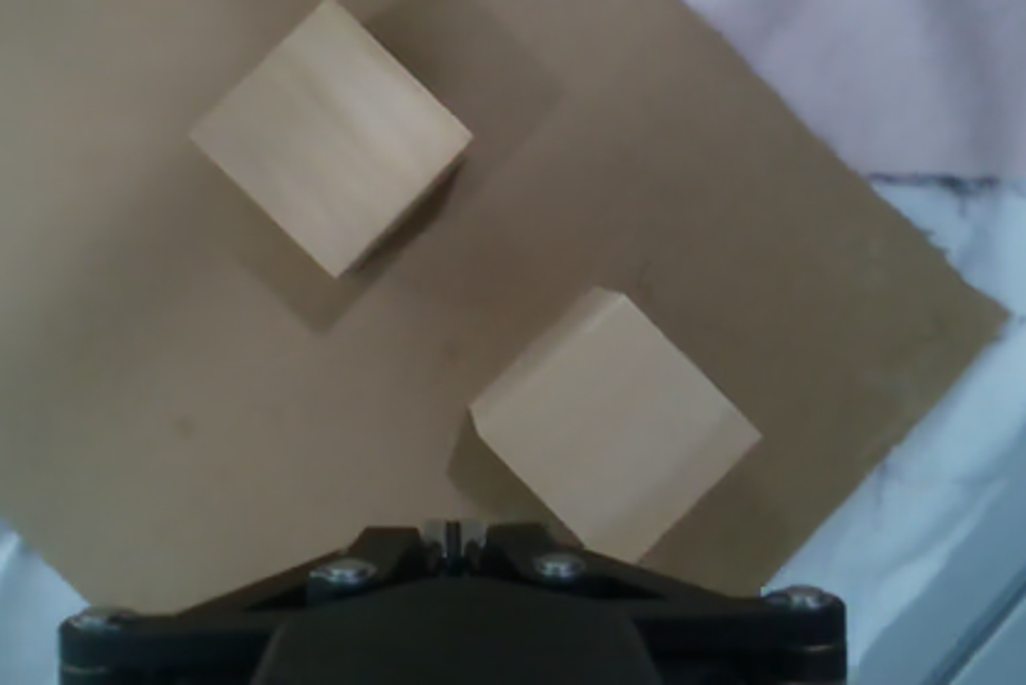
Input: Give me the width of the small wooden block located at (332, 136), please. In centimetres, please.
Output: 6.0
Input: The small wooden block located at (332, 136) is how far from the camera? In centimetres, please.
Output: 32.5
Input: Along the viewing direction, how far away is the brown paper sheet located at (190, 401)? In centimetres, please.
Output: 38.1
